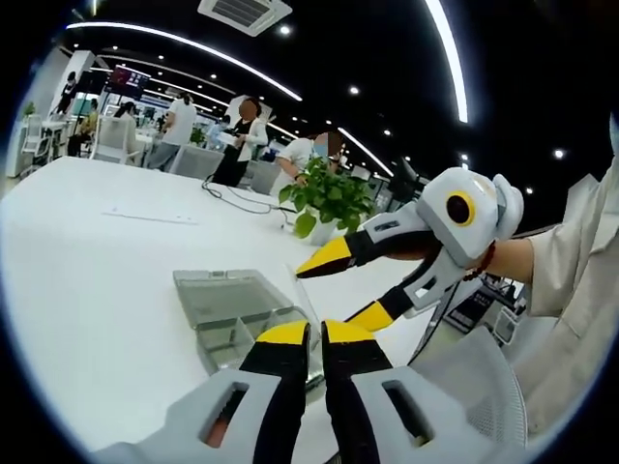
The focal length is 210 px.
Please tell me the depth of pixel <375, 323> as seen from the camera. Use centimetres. Depth: 13.1 centimetres.
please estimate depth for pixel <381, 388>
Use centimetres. Depth: 4.6 centimetres.
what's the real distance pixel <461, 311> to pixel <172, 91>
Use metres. My estimate is 8.277 metres.
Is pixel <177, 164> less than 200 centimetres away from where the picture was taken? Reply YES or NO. YES
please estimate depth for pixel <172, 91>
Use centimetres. The depth is 376.0 centimetres.
